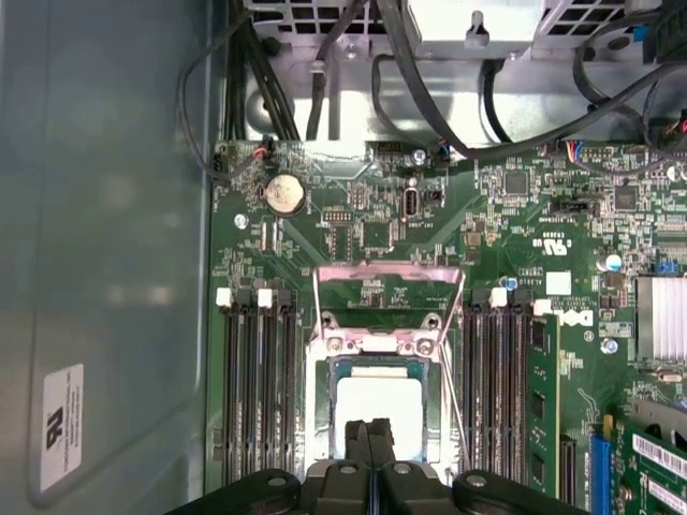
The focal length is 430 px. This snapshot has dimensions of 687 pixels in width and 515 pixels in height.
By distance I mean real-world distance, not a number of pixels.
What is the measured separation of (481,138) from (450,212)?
0.165 feet

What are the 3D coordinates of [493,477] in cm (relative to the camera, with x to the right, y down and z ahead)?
(3.8, 5.4, 10.5)

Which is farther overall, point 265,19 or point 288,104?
point 288,104

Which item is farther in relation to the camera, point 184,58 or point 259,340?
point 259,340

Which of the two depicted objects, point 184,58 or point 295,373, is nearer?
point 184,58

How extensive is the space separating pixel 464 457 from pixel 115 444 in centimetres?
16.4

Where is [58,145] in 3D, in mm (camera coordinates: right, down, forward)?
(-76, -31, 113)

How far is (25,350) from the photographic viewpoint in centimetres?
10.2

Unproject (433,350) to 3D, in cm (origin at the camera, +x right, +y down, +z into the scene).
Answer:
(4.7, 4.5, 21.8)

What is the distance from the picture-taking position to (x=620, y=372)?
22.0 centimetres

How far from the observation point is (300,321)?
22.5cm

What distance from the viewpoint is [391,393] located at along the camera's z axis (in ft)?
0.702

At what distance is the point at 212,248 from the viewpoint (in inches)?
8.98

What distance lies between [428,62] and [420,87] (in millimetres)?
89

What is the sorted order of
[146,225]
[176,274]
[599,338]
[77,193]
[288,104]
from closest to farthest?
1. [77,193]
2. [146,225]
3. [176,274]
4. [599,338]
5. [288,104]

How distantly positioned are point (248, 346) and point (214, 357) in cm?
2.0

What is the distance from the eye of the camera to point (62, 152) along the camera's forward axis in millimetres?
115

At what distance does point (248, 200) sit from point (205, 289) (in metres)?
0.052

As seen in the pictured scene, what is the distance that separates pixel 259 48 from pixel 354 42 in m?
0.054

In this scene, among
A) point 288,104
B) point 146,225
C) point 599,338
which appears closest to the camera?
point 146,225

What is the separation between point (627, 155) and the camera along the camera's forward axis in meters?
0.225

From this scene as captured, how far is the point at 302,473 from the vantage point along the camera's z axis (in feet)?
0.723

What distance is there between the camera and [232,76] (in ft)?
0.809
